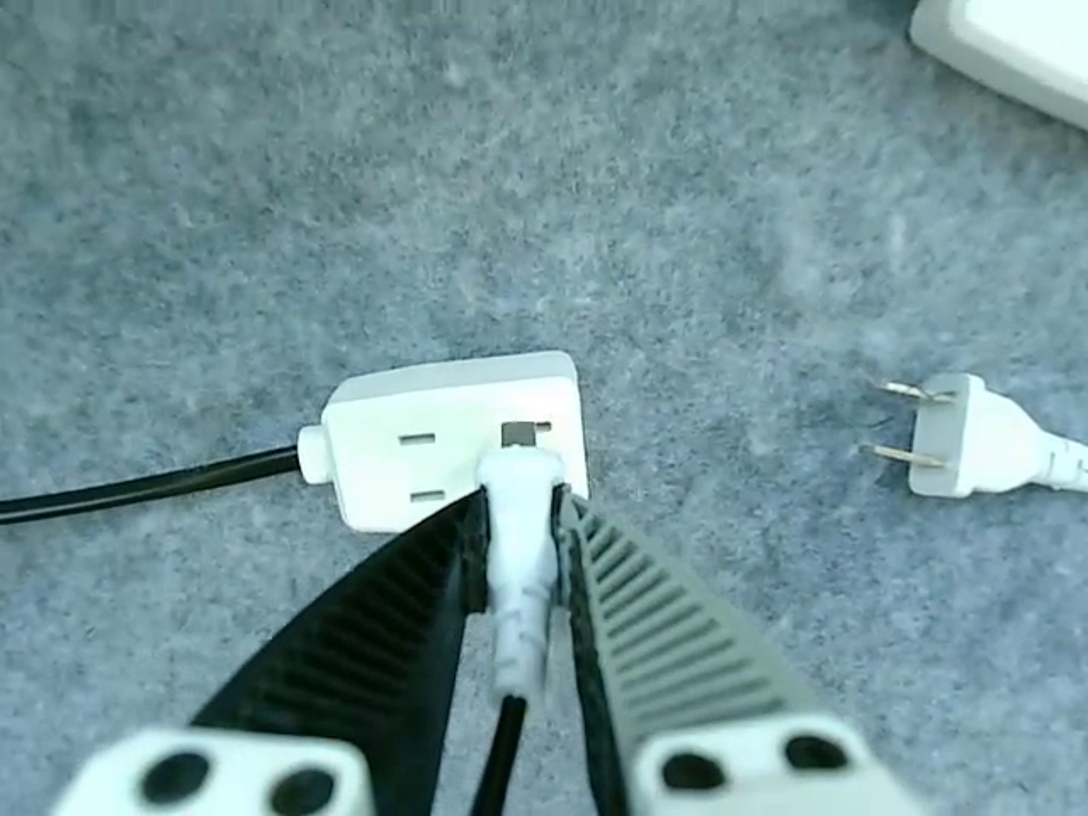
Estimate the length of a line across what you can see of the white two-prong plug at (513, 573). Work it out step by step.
Physical size ≈ 4.3 cm
Edges: (506, 699), (521, 447)
Apparent size = √((521 − 506)² + (699 − 447)²) = 252 px
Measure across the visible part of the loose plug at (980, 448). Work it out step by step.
Physical size ≈ 2.2 cm
Edges: (980, 378), (980, 492)
Apparent size = 492 − 378 = 114 px
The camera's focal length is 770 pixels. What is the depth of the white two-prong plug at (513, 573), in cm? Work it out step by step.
Depth = focal length × physical size ÷ apparent size = 770 × 4.3 ÷ 252 = 13.1 cm
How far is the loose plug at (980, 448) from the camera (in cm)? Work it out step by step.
Depth = focal length × physical size ÷ apparent size = 770 × 2.2 ÷ 114 = 14.9 cm
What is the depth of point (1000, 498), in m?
0.161
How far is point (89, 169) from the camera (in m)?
0.142
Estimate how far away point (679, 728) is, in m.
0.080
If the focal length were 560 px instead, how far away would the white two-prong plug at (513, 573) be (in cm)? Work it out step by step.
Depth = focal length × physical size ÷ apparent size = 560 × 4.3 ÷ 252 = 9.6 cm
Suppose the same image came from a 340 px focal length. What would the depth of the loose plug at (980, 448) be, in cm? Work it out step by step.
Depth = focal length × physical size ÷ apparent size = 340 × 2.2 ÷ 114 = 6.6 cm
